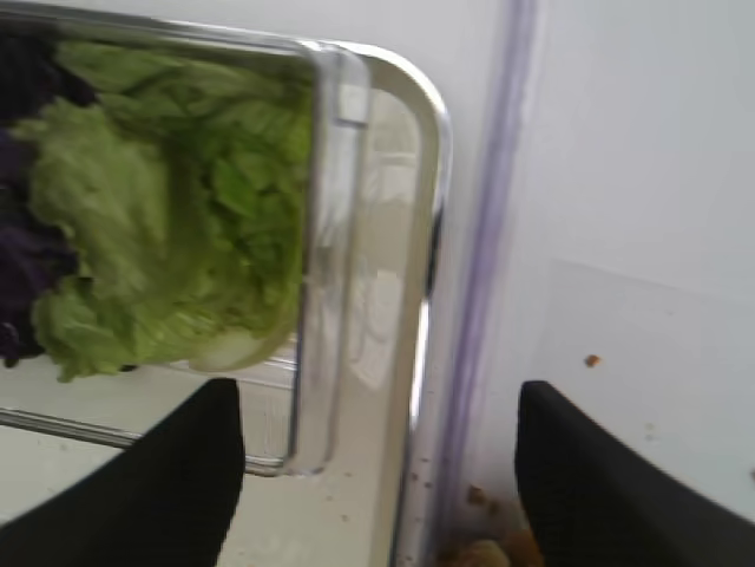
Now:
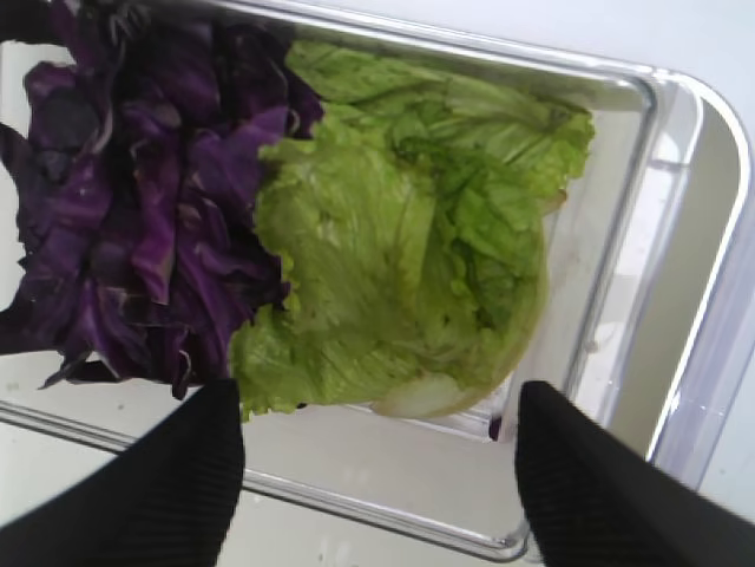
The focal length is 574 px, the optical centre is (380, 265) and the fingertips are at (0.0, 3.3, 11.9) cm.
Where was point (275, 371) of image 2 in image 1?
[86, 334]
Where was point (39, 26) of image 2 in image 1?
out of view
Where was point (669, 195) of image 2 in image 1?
[359, 146]
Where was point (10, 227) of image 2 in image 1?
out of view
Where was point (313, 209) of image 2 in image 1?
[78, 183]
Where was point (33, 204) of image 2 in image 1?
out of view
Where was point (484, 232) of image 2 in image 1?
[233, 193]
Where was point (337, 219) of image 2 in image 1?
[96, 189]
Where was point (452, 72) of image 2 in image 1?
[191, 58]
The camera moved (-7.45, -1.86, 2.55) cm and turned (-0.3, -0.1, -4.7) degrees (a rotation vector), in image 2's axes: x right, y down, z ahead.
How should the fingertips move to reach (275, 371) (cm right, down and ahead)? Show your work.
In image 1: (86, 334)
Lens distortion: small
Without the rotation = (86, 334) rotated by (0.3, 0.1, 4.7) degrees = (83, 307)
Shift in x = 83 - 275 = -192 px
Pixels from centre = 83 - 380 = -297 px
Depth = (focal length × move right - pixels from centre × move ahead) / shift = (574 × (-7.45) - (-297) × 2.55) / (-192) = (-4276.3 - (-757.35)) / (-192) = -3518.95 / (-192) = 18.3 cm
Right of the camera = (x - centre x) × depth / focal length = (275 - 380) × 18.3 / 574 = -3.3 cm
Down from the camera = (y - centre y) × depth / focal length = (371 - 265) × 18.3 / 574 = 3.4 cm
Offset = (right, down, depth) - fingertips = (-3.3, 3.4, 18.3) - (0.0, 3.3, 11.9) = (-3.3, 0.1, 6.4) cm
Between the fingers? no
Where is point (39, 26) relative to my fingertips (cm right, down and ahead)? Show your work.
In image 1: out of view, so can't triangulate
Depth ≈ 17.9 cm
Right of the camera = (x - centre x) × depth / focal length = (39 - 380) × 17.9 / 574 = -10.6 cm
Down from the camera = (y - centre y) × depth / focal length = (26 - 265) × 17.9 / 574 = -7.5 cm
Offset = (right, down, depth) - fingertips = (-10.6, -7.5, 17.9) - (0.0, 3.3, 11.9) = (-10.6, -10.8, 6.0) cm
Between the fingers? no
